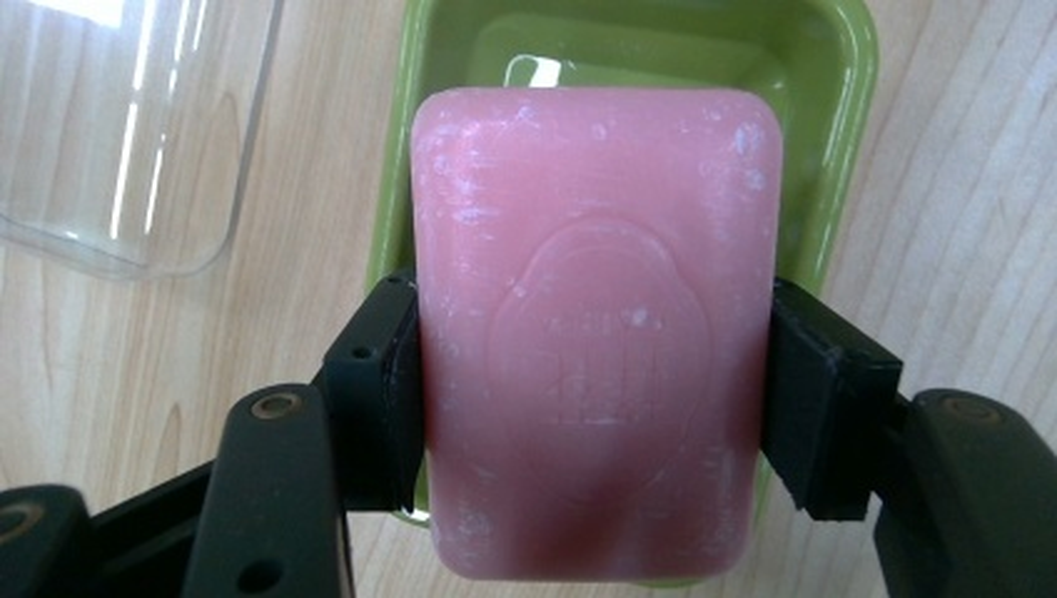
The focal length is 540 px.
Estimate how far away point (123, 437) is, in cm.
17.9
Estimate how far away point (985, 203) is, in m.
0.129
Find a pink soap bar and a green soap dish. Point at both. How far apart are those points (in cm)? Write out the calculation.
Pink soap bar: at (597, 193), depth ~ 6.5 cm
Green soap dish: at (786, 51), depth ~ 10.8 cm
Gap in the image plane ~ 5.8 cm
Depth gap = 10.8 - 6.5 = 4.3 cm
Distance = sqrt(gap in the image plane**2 + depth gap**2) = sqrt(5.8**2 + 4.3**2) = 7.2 cm
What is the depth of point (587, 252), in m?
0.065
